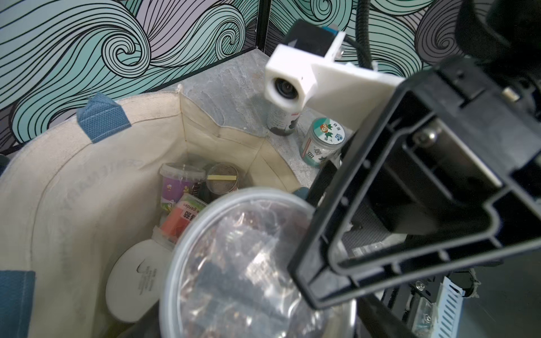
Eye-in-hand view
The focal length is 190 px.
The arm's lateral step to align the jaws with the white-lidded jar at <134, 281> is 16 centimetres left.
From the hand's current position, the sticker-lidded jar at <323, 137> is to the right.
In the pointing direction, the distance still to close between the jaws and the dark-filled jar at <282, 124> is 43 centimetres.
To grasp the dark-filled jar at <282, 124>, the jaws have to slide right.
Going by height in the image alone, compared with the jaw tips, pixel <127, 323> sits lower.
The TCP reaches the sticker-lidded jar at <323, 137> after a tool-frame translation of 13 centimetres right, 4 centimetres down and 35 centimetres forward.
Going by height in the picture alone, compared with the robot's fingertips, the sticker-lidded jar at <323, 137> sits higher.
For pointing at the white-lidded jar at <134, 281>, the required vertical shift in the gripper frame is down.
